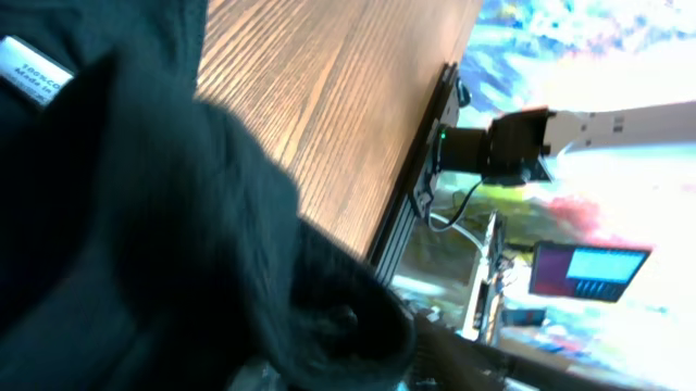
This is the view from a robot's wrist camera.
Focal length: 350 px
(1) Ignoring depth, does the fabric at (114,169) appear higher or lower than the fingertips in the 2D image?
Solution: In the 2D image, the fabric at (114,169) appears higher than the fingertips.
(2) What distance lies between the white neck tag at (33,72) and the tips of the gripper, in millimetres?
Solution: 140 mm, roughly.
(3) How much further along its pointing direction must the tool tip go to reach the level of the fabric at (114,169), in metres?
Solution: Roughly 0.040 m.
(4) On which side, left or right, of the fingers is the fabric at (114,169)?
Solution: Left, I think.
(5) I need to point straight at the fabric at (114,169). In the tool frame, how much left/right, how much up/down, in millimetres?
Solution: It's 79 mm left and 28 mm up.
